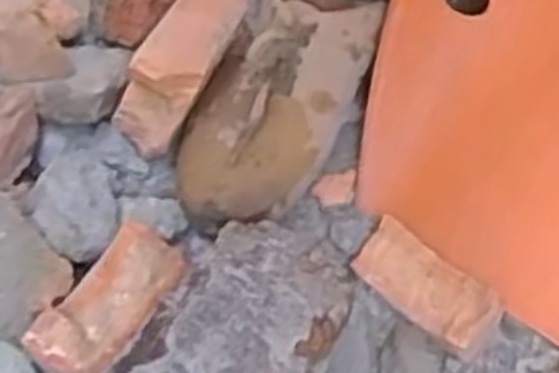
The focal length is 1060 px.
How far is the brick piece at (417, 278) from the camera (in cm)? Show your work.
Opposite edges: (363, 243), (490, 334)
Actual size ≈ 9.3 cm
Size in pixels = √((490 − 363)² + (334 − 243)²) = 156 px
Depth = focal length × actual size / size in pixels = 1060 × 9.3 / 156 = 63.2 cm
